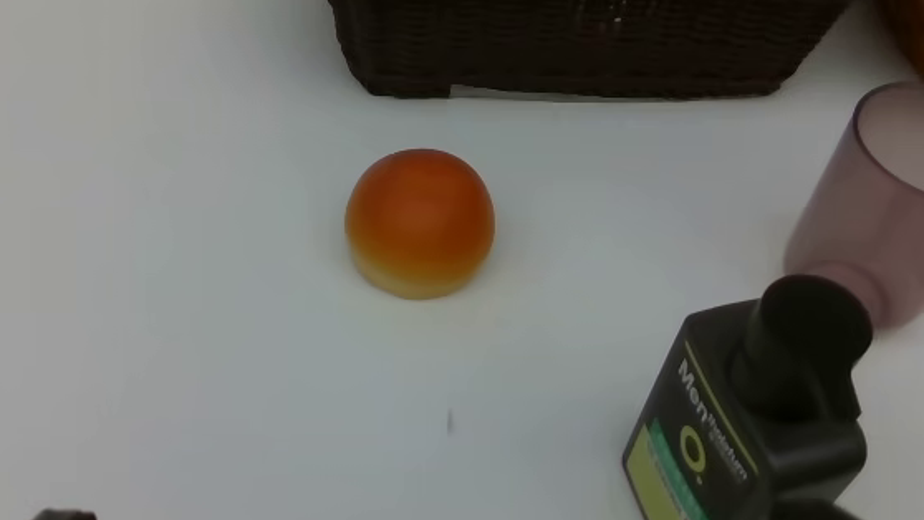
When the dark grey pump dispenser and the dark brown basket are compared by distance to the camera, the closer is the dark grey pump dispenser.
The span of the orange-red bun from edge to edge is 0.07 metres.
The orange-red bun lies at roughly 0.42 metres from the camera.
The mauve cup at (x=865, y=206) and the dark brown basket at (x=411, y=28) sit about 0.21 metres from each other.
